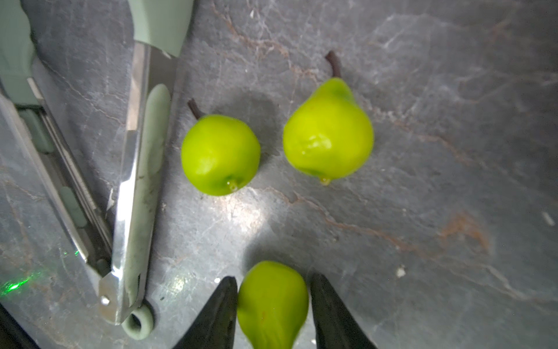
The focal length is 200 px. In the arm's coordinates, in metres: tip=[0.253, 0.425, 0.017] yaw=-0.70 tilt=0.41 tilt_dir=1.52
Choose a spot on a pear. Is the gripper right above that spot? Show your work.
Pear: at (328, 132)
Where the gripper would land: (275, 285)
Offset right in the picture ≈ 0.022 m
Offset up in the picture ≈ 0.067 m
Picture right, in the arm's axes = (cos(yaw), sin(yaw)) = (cos(-0.70), sin(-0.70)) = (0.765, -0.644)
Picture up, in the arm's axes = (-sin(yaw), cos(yaw)) = (0.644, 0.765)
Move = offset right * picture right + offset up * picture up = 0.022 * (0.765, -0.644) + 0.067 * (0.644, 0.765) = (0.060, 0.037) m
Target = tip + move = (0.253, 0.425) + (0.060, 0.037) = (0.313, 0.462) m
Length of the move = sqrt(0.060^2 + 0.037^2) = 0.070 m
Lined up (within 0.02 m)? 0.070 >= 0.02, so no
